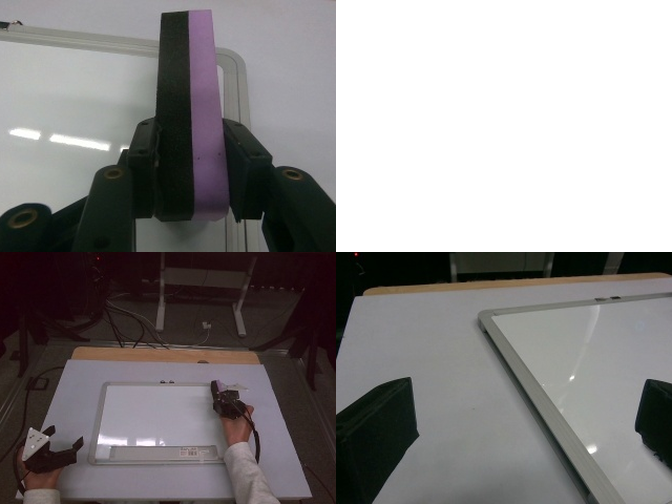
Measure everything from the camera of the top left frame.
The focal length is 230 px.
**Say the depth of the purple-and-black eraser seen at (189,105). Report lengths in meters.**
The depth is 0.093 meters.

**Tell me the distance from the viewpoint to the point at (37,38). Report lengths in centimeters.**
18.3 centimeters or so.

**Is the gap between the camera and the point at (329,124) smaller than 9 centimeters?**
No.

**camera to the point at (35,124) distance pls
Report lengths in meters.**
The point at (35,124) sits about 0.149 meters away.

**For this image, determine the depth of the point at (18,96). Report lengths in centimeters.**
15.8 centimeters, roughly.

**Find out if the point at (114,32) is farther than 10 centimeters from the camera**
Yes.

